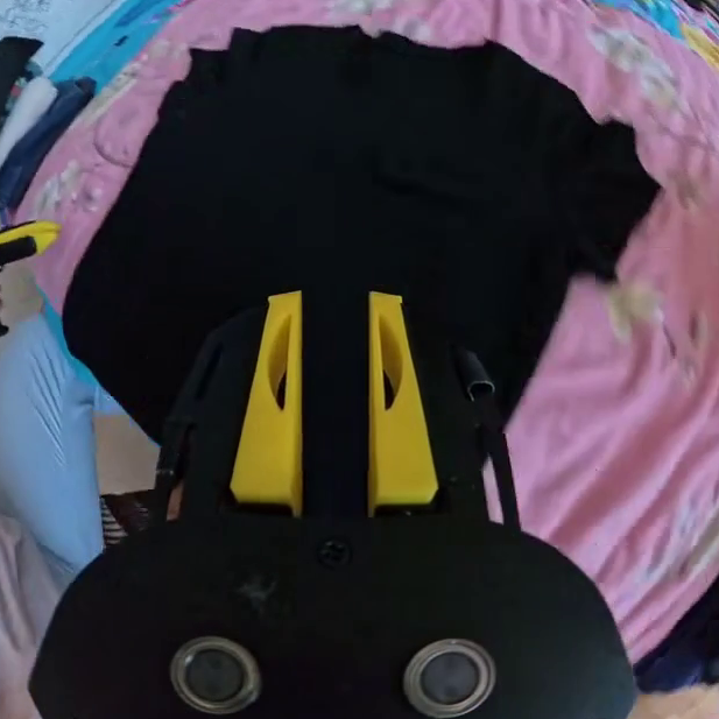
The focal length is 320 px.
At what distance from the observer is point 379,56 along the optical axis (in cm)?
24.5

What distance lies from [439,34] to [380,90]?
128 mm

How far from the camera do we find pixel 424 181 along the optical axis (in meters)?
0.224

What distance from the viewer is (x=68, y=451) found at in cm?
31.3

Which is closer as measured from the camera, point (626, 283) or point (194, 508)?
point (194, 508)

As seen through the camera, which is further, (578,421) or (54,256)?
(54,256)

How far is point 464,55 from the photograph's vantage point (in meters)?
0.228

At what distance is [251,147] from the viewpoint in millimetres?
253

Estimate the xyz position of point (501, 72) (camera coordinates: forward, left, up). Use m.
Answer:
(0.215, -0.145, 0.264)

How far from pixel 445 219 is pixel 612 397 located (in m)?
0.176

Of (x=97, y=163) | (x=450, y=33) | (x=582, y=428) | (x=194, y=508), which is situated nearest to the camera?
(x=194, y=508)

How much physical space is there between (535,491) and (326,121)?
1.128 feet

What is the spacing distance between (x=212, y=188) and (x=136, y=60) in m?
0.482

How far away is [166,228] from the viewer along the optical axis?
0.848 ft

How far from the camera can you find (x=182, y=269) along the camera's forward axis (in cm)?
25.3

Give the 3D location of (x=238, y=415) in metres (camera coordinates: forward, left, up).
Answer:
(0.075, 0.029, -0.014)

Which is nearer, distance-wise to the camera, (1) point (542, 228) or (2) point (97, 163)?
(1) point (542, 228)

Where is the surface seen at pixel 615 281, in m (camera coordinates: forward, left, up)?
(0.195, -0.191, 0.048)

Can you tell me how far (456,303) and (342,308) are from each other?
79 millimetres

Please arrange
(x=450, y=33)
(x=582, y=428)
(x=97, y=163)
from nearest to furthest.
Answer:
1. (x=582, y=428)
2. (x=450, y=33)
3. (x=97, y=163)

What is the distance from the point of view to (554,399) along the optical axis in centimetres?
19.8

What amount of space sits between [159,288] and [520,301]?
0.980 ft

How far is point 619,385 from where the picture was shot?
187mm
